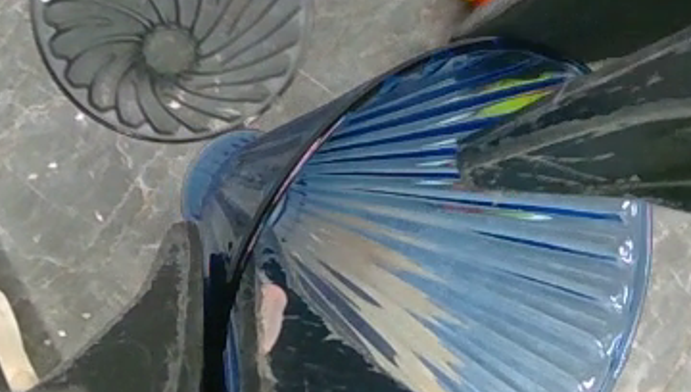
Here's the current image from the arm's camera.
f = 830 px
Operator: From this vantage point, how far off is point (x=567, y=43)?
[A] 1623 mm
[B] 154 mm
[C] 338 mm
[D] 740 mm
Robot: [B]
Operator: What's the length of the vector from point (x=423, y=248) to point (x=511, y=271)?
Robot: 18 mm
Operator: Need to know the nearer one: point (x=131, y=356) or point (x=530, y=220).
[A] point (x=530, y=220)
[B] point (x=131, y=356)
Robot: [B]
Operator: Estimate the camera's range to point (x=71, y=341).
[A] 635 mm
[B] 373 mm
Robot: [B]
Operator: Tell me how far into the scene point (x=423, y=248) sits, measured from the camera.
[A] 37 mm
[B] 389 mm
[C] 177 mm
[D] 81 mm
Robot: [C]
